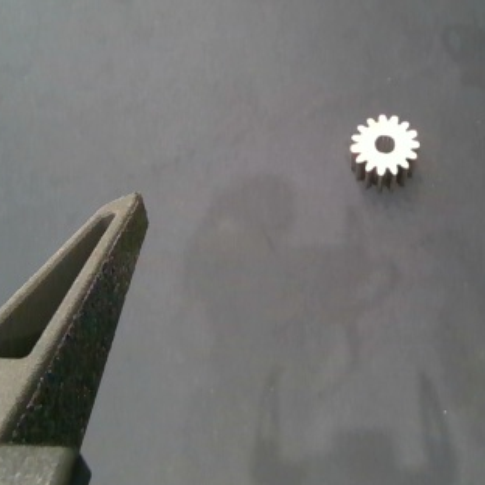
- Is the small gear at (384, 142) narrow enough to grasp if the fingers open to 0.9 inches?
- no
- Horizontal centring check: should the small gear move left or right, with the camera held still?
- left
